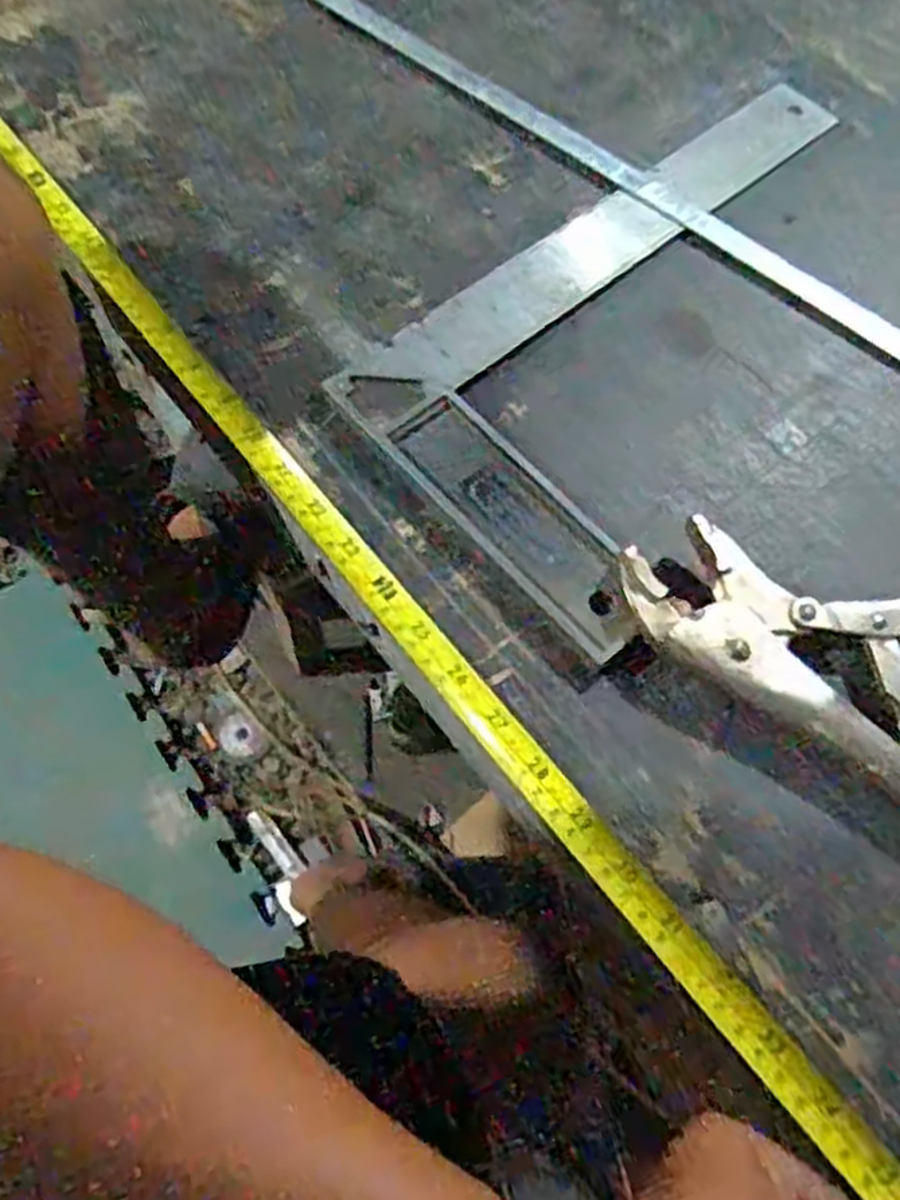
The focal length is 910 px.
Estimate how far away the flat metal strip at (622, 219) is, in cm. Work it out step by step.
Edge pixels: (397, 380), (819, 107)
Actual size ≈ 26.2 cm
Size in the image = √((819 − 397)² + (380 − 107)²) = 503 px
Distance from the camera = focal length × actual size / size in the image = 910 × 26.2 / 503 = 47.4 cm
